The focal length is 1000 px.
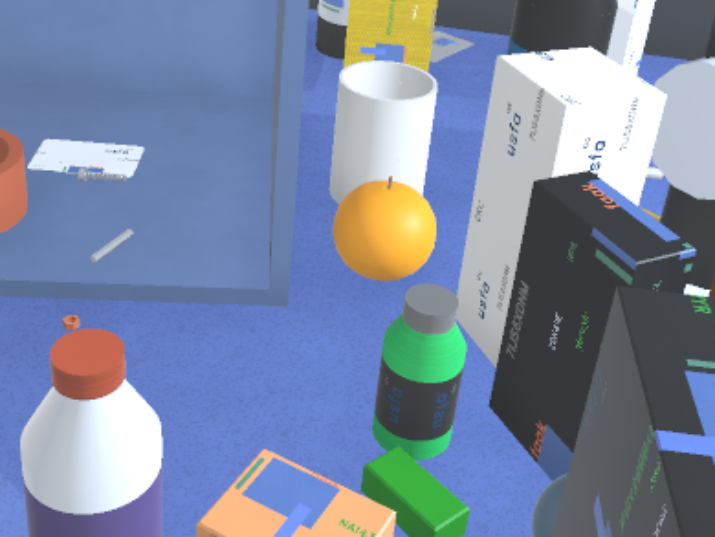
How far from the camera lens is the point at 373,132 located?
77.6 centimetres

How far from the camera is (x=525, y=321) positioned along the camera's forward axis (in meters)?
0.584

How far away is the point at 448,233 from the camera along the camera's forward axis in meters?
0.806

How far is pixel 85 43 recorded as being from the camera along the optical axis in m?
0.910

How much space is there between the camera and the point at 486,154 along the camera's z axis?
2.082ft

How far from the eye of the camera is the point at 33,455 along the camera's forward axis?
422 mm

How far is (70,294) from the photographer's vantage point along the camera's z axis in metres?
0.689

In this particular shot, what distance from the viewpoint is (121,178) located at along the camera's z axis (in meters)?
0.791

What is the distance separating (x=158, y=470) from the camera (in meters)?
0.447
